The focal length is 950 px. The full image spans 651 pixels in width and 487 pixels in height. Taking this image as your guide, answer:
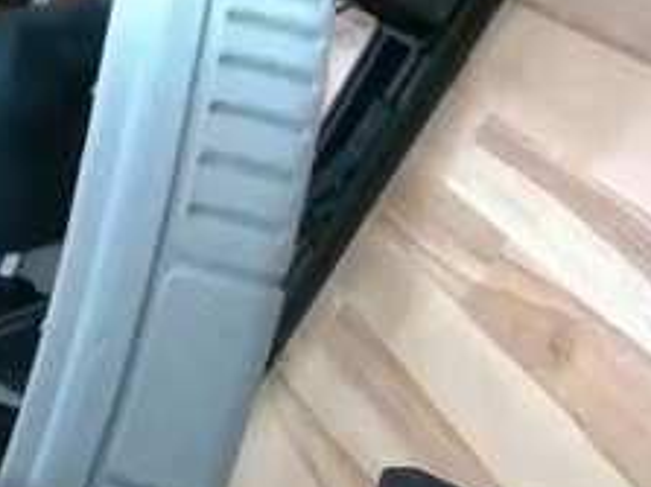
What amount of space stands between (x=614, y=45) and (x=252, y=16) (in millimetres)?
437

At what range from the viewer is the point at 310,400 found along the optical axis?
60.3 cm

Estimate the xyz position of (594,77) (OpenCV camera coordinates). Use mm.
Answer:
(125, -79, 516)

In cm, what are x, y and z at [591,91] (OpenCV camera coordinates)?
(12.4, -7.2, 51.4)

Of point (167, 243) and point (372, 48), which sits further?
point (372, 48)

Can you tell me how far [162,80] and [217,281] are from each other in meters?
0.021

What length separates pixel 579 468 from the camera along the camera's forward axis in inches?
17.12

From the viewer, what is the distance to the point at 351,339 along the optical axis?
0.593m

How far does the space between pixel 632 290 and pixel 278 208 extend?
14.77 inches

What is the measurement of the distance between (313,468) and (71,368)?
0.497 metres

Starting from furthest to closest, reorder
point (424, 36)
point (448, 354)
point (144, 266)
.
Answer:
point (424, 36)
point (448, 354)
point (144, 266)

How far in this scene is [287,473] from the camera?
1.951ft

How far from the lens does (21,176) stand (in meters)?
0.097

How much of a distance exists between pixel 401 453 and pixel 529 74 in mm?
212

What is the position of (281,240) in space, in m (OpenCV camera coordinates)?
(-0.005, 0.000, 0.100)

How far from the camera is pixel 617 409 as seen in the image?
1.420 feet

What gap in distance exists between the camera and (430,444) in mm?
508

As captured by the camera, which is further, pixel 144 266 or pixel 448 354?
pixel 448 354

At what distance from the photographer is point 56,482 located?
9.5 centimetres

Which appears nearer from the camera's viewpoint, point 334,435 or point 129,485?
point 129,485

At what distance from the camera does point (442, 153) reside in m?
0.586

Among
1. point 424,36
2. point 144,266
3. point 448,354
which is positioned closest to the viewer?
point 144,266
